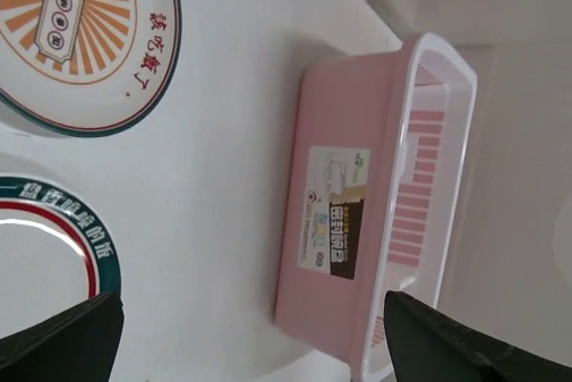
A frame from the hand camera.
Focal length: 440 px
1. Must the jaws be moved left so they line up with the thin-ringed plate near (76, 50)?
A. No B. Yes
B
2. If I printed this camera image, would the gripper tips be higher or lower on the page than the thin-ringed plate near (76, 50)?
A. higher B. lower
B
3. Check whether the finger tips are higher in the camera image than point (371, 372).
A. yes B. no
A
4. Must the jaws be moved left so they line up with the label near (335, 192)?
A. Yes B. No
B
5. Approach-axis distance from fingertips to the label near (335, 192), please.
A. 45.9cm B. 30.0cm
B
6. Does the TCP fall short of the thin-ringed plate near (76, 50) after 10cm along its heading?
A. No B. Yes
B
